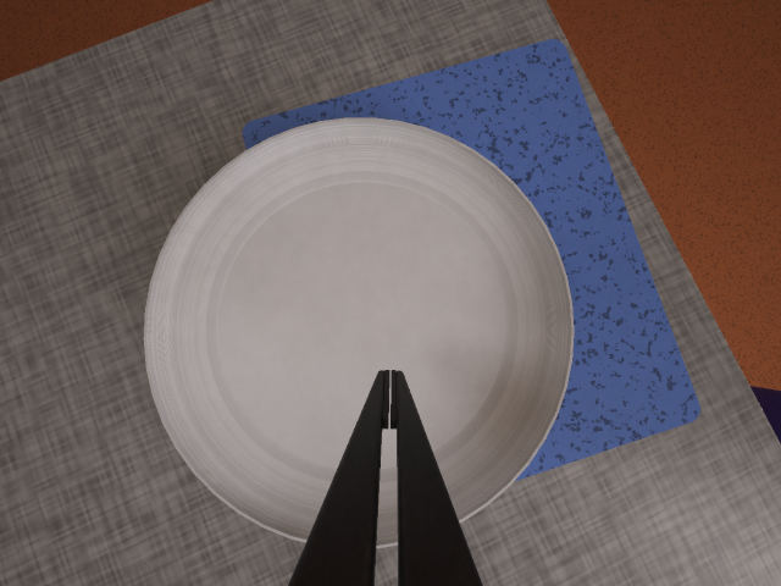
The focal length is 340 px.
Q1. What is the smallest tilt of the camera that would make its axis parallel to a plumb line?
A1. approximately 5°

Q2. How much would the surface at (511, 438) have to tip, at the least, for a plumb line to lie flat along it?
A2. approximately 58°

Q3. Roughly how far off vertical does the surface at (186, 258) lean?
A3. approximately 55°

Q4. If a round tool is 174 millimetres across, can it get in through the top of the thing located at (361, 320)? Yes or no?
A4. yes

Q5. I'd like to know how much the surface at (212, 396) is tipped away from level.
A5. approximately 21°

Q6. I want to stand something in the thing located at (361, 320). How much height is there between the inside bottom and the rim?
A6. approximately 23 millimetres

